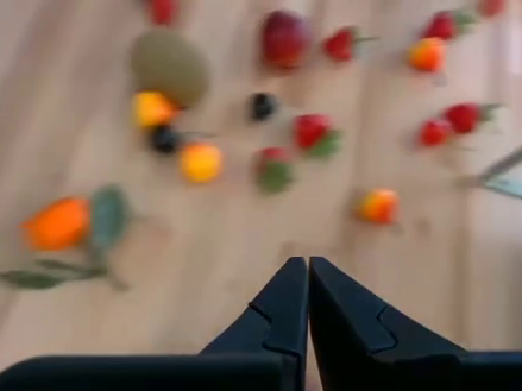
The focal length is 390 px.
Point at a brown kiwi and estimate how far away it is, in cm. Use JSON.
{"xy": [168, 61], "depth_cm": 30.5}
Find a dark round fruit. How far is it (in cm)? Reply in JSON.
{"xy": [165, 137], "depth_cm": 31.1}
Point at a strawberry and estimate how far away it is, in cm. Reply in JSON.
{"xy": [466, 114], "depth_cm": 38.1}
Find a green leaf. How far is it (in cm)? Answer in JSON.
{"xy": [27, 279], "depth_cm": 27.3}
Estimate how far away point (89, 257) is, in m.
0.287
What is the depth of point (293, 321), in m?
0.069
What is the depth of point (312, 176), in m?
0.347
